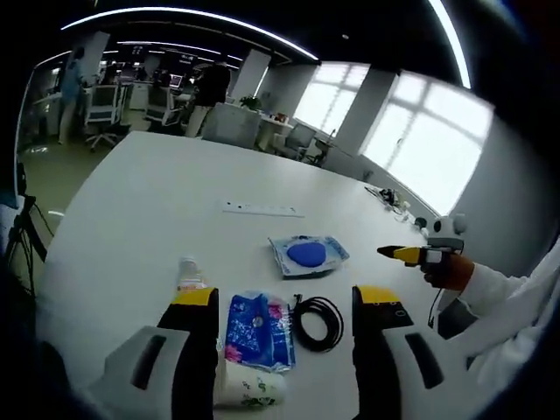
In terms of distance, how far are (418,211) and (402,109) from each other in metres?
1.547

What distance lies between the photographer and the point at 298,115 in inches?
166.75

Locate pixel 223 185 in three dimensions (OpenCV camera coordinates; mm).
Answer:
(-208, -76, 592)

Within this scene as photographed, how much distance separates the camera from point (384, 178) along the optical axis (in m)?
2.372

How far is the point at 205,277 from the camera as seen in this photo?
0.989ft

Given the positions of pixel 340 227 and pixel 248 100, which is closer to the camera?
pixel 340 227

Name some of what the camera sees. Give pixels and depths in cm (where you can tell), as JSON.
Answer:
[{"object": "white table", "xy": [157, 210], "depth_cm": 37.3}, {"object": "white power strip", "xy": [261, 209], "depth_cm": 56.6}, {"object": "paper cup", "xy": [248, 389]}, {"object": "blue printed packet", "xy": [256, 331], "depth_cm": 24.3}, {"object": "coiled black cable", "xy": [318, 322]}]

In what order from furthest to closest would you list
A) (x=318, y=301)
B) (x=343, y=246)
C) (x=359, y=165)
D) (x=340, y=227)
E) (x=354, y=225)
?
(x=359, y=165) > (x=354, y=225) > (x=340, y=227) > (x=343, y=246) > (x=318, y=301)

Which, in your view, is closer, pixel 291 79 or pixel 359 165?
pixel 359 165

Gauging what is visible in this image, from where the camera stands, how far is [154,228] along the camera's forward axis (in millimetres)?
327

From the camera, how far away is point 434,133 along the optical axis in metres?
1.717

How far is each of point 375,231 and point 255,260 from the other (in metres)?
0.647

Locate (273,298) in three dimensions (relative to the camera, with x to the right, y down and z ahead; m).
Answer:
(-0.023, 0.168, 0.315)

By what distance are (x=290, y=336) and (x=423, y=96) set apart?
3134mm

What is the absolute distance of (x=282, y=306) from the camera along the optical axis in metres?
0.305

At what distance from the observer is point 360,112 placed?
2.684m

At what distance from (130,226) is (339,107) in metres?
3.817

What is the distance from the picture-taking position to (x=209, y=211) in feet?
1.507
